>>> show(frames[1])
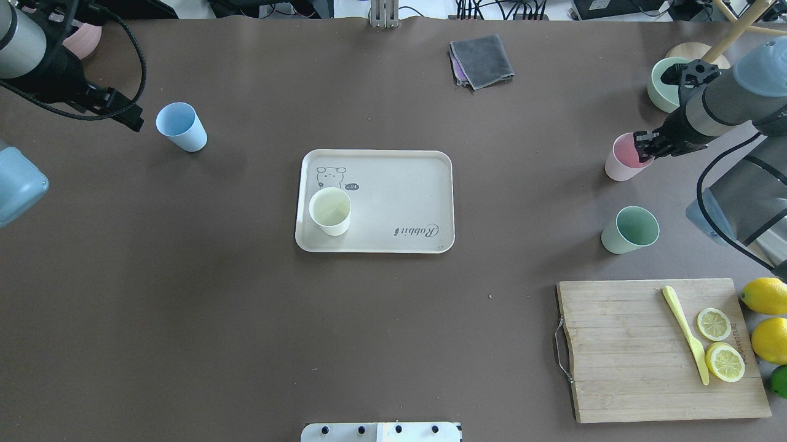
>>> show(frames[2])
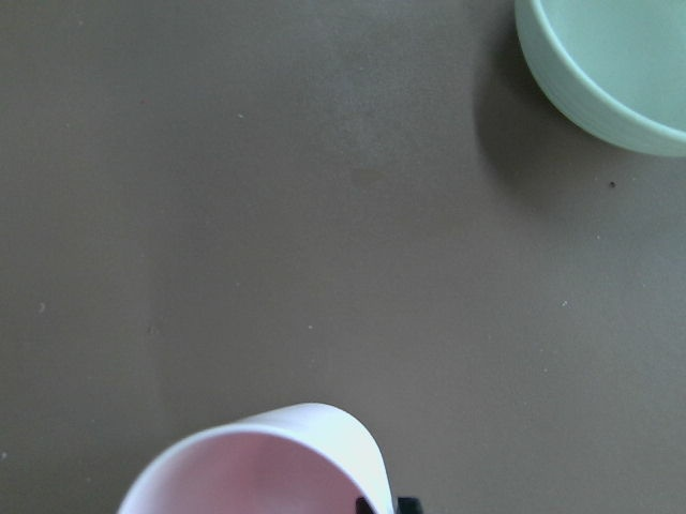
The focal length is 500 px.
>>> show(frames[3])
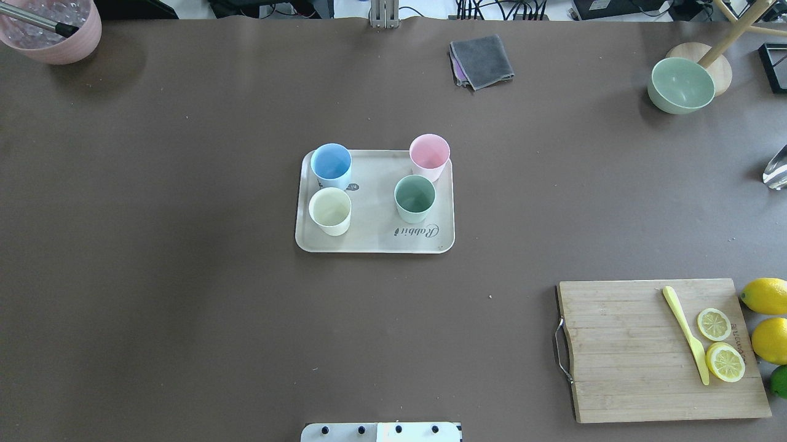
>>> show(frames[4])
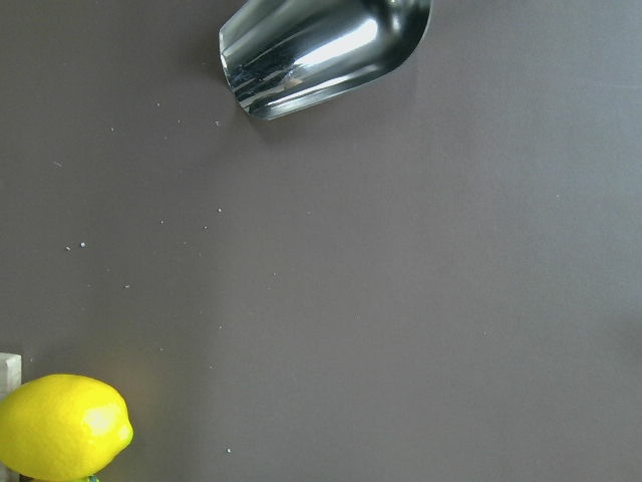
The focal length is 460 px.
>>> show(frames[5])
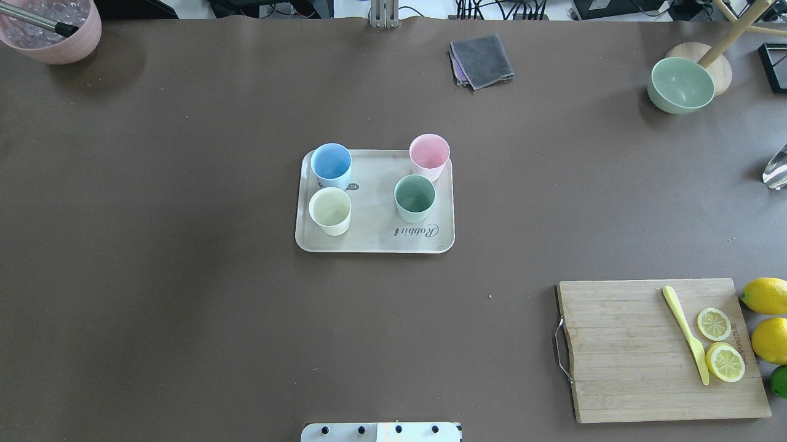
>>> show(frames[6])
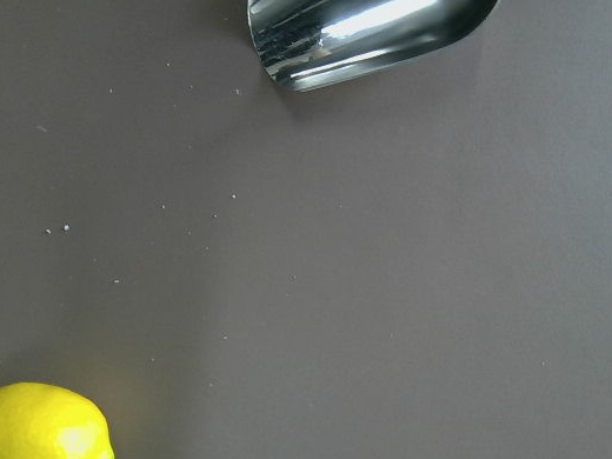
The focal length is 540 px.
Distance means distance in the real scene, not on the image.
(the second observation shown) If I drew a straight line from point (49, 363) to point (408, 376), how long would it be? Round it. 6 inches
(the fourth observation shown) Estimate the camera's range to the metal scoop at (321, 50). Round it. 12 inches
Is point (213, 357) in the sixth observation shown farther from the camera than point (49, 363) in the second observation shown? Yes
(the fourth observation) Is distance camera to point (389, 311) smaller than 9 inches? No
